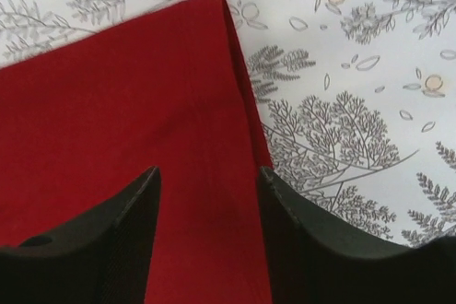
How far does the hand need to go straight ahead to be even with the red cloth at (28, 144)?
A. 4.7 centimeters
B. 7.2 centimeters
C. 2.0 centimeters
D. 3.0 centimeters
A. 4.7 centimeters
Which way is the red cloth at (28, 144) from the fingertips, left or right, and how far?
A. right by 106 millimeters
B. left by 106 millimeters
B. left by 106 millimeters
